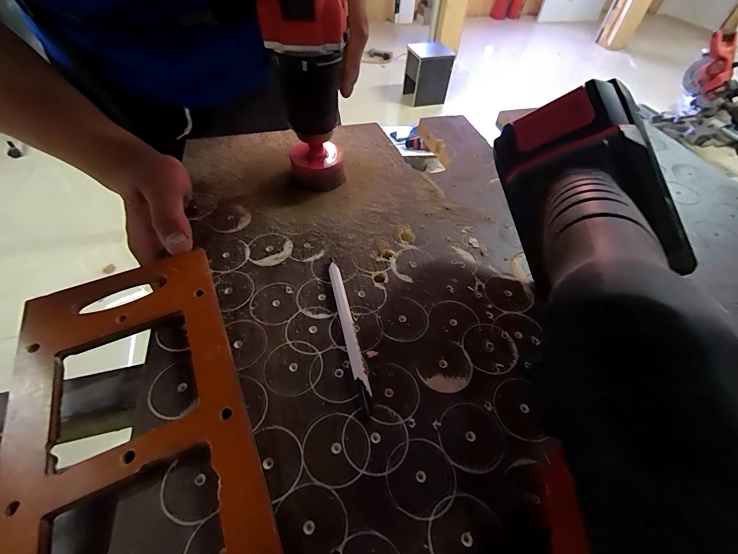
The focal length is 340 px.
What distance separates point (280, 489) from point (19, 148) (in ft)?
8.647

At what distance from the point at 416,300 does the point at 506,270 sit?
7.9 cm

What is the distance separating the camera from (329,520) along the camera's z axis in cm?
15.5

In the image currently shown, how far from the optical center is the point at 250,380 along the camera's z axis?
0.638ft

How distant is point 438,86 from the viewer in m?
2.368

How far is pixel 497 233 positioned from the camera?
283mm

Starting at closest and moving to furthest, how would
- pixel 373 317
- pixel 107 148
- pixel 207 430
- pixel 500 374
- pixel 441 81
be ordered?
pixel 207 430 → pixel 500 374 → pixel 373 317 → pixel 107 148 → pixel 441 81

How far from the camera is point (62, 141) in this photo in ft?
0.891

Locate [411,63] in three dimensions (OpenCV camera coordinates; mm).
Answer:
(292, -1461, 2304)

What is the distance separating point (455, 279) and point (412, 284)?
0.032m

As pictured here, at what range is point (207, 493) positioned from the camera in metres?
0.161

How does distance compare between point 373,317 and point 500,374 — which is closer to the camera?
point 500,374

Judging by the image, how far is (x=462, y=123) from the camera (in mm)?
398

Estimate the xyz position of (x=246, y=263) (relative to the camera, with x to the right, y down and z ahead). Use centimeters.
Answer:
(-9.2, -1.0, 25.2)

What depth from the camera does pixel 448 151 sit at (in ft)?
1.185

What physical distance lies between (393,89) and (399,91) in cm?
4.6

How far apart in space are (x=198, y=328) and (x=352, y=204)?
0.531ft

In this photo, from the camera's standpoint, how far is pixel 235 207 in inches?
11.45

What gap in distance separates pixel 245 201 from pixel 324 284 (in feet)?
0.393

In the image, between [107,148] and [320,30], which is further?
[107,148]

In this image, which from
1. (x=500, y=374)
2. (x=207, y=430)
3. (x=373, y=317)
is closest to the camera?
(x=207, y=430)

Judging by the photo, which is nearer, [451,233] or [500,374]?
[500,374]

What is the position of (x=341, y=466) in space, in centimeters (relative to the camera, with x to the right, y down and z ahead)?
(-1.4, 9.5, 16.9)
